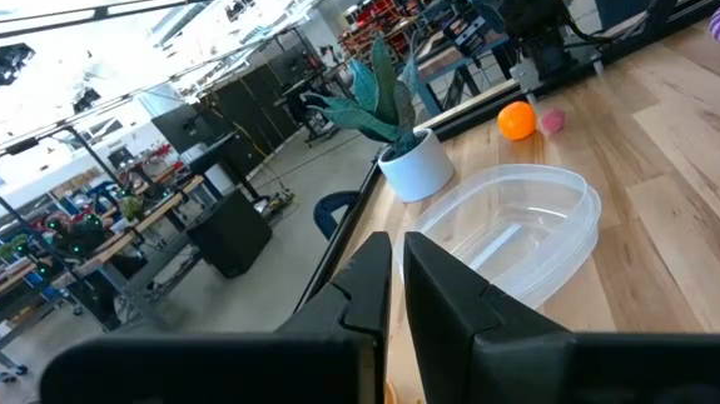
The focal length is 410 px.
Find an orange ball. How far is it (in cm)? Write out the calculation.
Location: (517, 115)
Endpoints: (499, 129), (534, 112)
Span in pixels = √((534 − 499)² + (129 − 112)²) = 39 px
Actual span ≈ 5.1 cm
Distance = focal length × actual span / span in pixels = 410 × 5.1 / 39 = 53.6 cm
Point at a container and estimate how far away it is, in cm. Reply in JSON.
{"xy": [511, 222], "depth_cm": 41.5}
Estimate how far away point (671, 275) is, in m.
0.263
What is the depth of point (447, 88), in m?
2.037
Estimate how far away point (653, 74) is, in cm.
51.2
